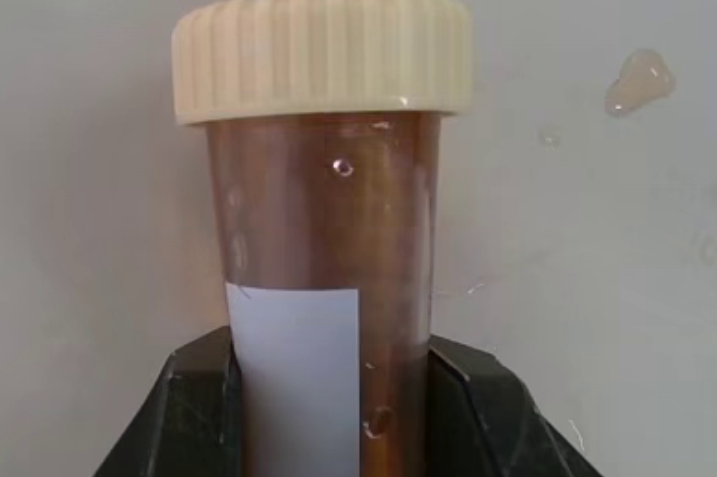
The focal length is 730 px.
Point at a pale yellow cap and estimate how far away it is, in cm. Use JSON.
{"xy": [336, 48], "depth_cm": 6.7}
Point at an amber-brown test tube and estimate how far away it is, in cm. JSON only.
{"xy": [321, 93], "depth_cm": 6.8}
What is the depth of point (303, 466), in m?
0.08
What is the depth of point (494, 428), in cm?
7.1
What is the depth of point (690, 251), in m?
0.11
